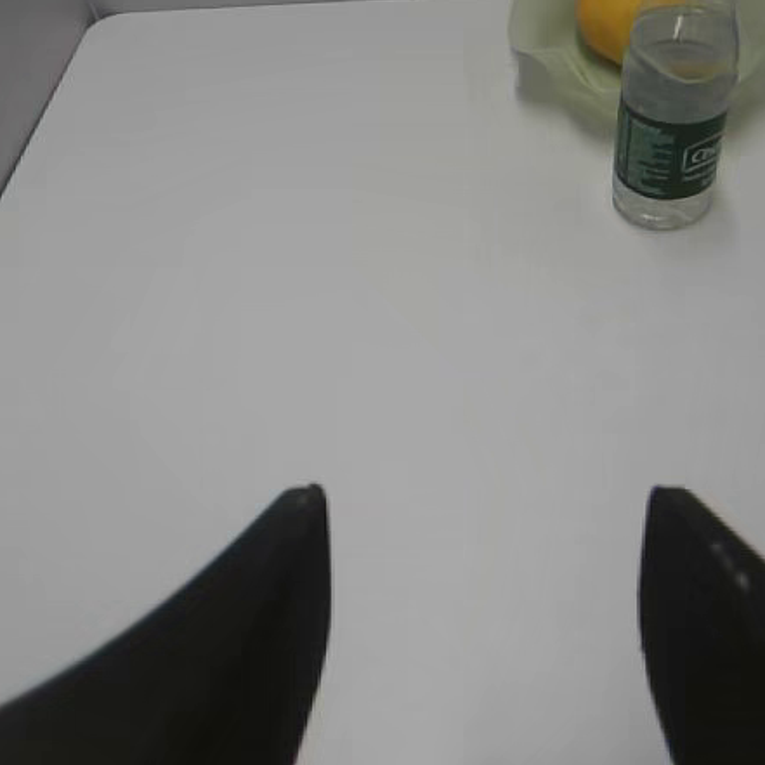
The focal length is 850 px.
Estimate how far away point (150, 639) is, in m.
0.080
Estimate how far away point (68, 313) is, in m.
0.483
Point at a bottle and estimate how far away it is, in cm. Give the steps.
Pixel: (680, 56)
Edges: (624, 75), (734, 86)
Span in the image = sqrt((734 - 624)^2 + (86 - 75)^2) = 111 px
Actual span: about 5.6 cm
Distance = focal length * actual span / span in the image = 850 * 5.6 / 111 = 42.9 cm
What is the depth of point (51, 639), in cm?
35.7
